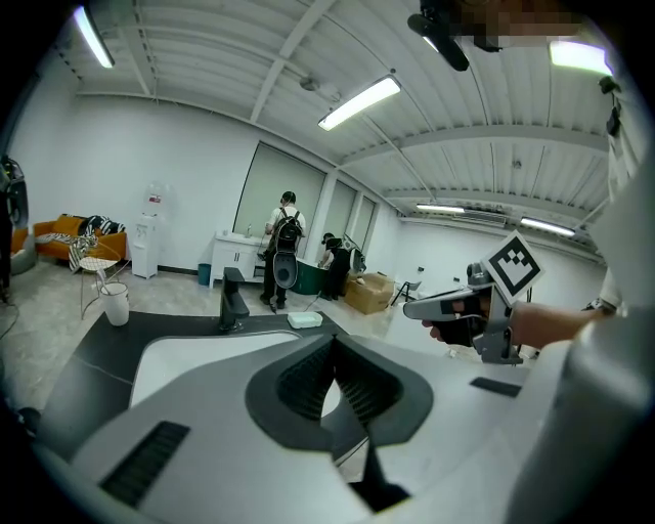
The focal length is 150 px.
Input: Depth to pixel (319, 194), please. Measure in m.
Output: ~3.28 meters.
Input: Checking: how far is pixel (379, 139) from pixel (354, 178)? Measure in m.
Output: ~1.49 meters.
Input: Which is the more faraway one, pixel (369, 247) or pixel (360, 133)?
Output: Pixel (369, 247).
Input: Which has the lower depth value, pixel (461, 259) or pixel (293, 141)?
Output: Pixel (293, 141).
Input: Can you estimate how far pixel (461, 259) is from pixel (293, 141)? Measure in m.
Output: ~4.88 meters.
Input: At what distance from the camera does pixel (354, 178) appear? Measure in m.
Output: ~3.56 meters.
